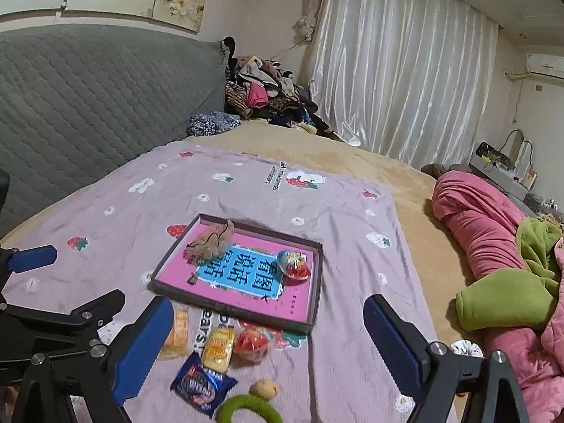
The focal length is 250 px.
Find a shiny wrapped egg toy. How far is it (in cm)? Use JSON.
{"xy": [293, 264], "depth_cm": 47.1}
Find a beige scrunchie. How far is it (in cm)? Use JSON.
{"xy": [212, 243], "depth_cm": 48.1}
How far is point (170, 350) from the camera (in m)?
0.31
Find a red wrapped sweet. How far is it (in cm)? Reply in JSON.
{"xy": [251, 345], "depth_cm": 30.7}
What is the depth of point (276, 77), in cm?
184.7
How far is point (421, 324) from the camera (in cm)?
42.2
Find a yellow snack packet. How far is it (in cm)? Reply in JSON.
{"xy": [219, 350], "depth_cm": 31.7}
